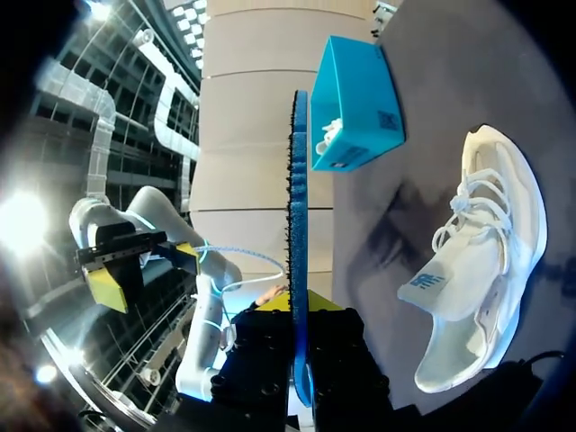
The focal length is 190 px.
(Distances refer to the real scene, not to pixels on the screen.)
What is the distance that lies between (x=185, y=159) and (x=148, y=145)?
1.973m

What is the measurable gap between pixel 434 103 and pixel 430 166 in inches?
4.54

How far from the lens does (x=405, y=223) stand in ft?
1.148

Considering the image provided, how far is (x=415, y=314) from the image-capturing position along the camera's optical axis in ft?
0.951

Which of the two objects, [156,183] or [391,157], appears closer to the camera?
[391,157]

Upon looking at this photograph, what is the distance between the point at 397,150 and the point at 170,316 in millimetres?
8922

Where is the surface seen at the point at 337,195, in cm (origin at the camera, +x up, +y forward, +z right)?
(11.5, 84.2, 16.5)

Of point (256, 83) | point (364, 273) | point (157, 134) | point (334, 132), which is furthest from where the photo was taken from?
point (157, 134)

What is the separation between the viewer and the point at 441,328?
14.2 centimetres

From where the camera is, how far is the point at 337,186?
840mm

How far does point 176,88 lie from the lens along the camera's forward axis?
429.1 centimetres

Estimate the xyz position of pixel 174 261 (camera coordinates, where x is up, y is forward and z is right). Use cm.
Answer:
(-4.5, 17.6, -14.3)

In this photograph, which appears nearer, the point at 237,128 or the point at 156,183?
the point at 237,128

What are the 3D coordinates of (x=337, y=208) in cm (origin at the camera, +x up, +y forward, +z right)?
(5.8, 84.5, 16.9)

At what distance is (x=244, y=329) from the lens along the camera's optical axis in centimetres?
6.2

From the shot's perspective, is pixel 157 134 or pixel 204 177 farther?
pixel 157 134

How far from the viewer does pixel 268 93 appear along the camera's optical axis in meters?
1.543

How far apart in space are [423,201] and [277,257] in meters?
1.698

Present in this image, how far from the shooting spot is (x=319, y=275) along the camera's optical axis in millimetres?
2055

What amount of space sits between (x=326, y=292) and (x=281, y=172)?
1385mm

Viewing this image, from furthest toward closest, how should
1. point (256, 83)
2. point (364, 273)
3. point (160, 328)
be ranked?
point (160, 328)
point (256, 83)
point (364, 273)

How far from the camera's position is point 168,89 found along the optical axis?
13.055 feet

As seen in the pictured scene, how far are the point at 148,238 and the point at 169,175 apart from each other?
758.1 centimetres
